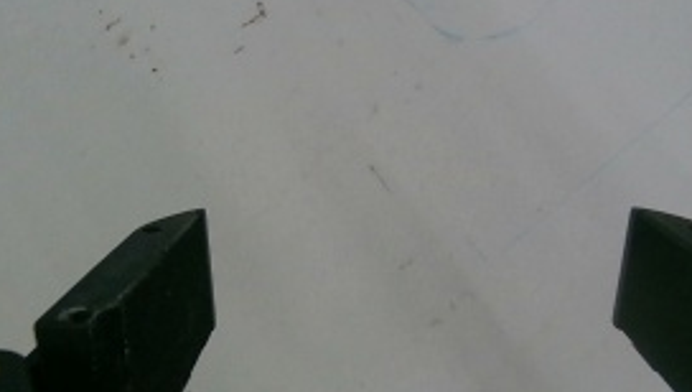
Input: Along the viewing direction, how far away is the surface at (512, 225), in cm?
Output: 23.1 cm
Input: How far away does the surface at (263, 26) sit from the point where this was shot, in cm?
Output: 25.9 cm
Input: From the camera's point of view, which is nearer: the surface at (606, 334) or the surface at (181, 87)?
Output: the surface at (606, 334)
